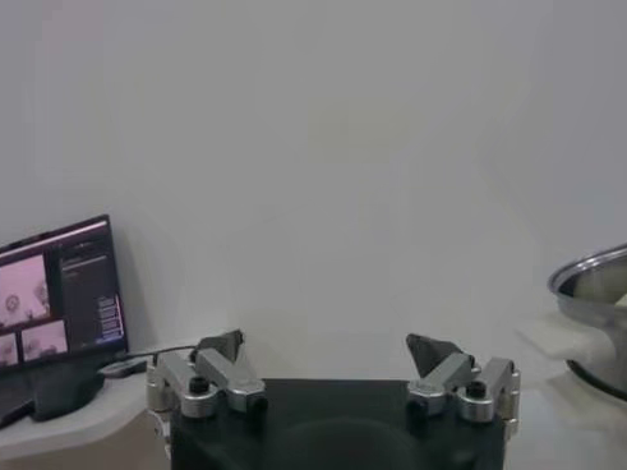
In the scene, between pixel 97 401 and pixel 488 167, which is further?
pixel 488 167

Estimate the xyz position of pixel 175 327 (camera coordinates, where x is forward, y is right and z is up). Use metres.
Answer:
(0.779, -0.257, -0.172)

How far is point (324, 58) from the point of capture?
0.70 metres

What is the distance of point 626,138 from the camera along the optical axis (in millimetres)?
609

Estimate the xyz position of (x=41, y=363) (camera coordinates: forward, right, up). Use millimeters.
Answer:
(770, -507, -239)

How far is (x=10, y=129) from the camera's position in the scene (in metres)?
0.84

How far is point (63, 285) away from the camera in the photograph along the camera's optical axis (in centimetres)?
77.5

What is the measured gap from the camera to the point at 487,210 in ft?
2.15

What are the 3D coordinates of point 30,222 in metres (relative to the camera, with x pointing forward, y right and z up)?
(0.837, -0.573, 0.025)

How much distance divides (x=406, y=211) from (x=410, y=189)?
0.116ft

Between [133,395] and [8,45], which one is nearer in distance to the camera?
[133,395]

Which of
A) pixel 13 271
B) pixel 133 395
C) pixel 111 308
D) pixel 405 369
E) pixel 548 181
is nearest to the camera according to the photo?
pixel 133 395

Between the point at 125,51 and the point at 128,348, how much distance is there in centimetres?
54.4

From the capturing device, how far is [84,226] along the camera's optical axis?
0.77m

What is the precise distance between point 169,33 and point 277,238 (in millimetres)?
422

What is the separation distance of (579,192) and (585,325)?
14.54 inches

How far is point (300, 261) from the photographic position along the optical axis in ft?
2.37

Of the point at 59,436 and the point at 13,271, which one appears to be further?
the point at 13,271

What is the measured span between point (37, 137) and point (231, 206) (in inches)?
17.16

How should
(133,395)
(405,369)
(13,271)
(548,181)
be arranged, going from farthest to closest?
(13,271), (405,369), (548,181), (133,395)

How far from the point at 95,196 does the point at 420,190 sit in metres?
0.61

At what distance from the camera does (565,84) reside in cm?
62.4

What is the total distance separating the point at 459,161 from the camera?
66.2 cm
